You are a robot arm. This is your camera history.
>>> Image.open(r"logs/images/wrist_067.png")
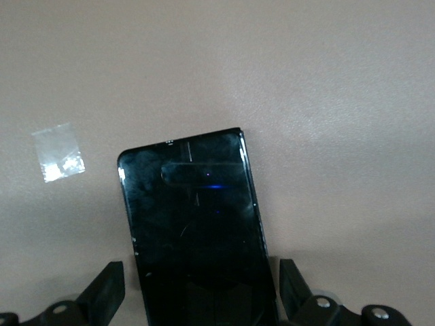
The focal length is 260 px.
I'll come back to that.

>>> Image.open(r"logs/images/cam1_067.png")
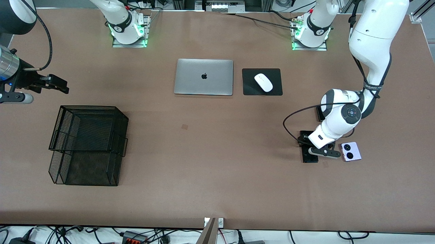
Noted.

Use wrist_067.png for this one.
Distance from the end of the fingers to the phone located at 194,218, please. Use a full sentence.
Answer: From the end effector fingertips to the phone located at 194,218 it is 42 mm.
